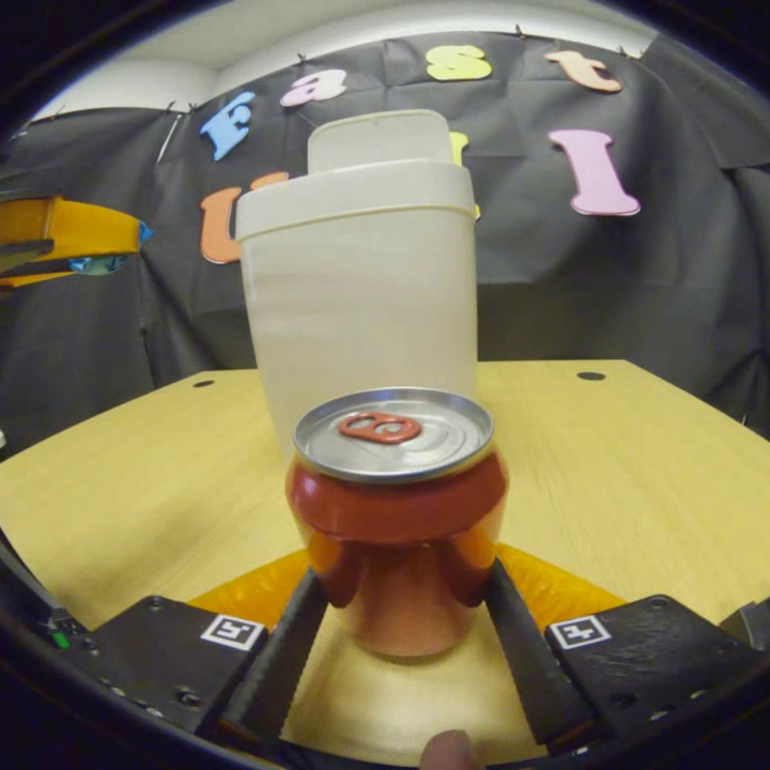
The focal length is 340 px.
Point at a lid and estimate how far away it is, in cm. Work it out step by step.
Location: (393, 434)
Edges: (293, 435), (491, 435)
Span in the image = 491 − 293 = 198 px
Physical span ≈ 5.6 cm
Distance = focal length × physical span / span in the image = 340 × 5.6 / 198 = 9.6 cm
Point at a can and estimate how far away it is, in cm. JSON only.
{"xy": [398, 479], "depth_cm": 7.6}
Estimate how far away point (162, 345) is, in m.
0.953
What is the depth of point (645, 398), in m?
0.454
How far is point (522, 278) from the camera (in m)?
0.687
